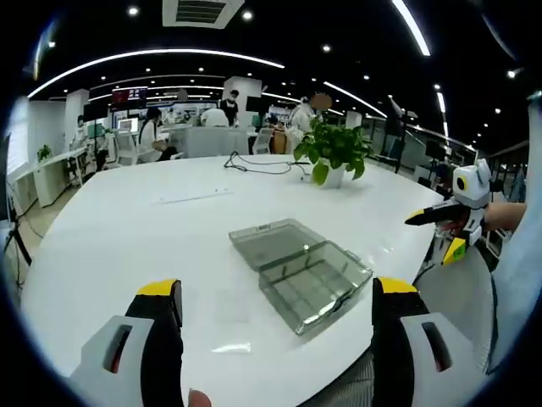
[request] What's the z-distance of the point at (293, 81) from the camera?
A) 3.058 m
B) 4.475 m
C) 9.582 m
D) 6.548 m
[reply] B
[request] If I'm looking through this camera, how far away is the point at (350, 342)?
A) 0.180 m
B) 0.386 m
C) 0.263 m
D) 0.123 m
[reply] A
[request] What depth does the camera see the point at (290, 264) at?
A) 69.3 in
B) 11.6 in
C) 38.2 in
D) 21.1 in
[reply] B
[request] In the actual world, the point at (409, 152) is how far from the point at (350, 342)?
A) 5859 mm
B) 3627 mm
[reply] A
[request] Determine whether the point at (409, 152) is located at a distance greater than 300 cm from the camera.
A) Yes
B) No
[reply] A
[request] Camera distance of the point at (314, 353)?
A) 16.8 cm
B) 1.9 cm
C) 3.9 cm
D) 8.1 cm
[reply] A
